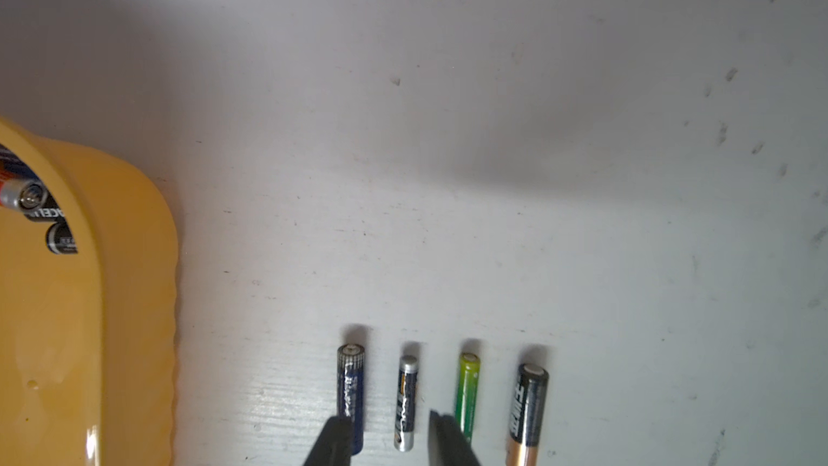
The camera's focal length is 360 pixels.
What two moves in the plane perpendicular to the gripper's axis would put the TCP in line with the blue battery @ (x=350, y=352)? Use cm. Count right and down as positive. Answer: (-1.6, 3.6)
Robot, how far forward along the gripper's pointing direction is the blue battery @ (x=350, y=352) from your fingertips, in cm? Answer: 6.4
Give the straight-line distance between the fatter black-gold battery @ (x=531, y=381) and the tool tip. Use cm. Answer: 10.0
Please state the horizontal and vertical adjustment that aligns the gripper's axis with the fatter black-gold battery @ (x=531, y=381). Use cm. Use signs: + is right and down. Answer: (6.7, 4.6)
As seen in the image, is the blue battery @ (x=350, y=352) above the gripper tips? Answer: yes
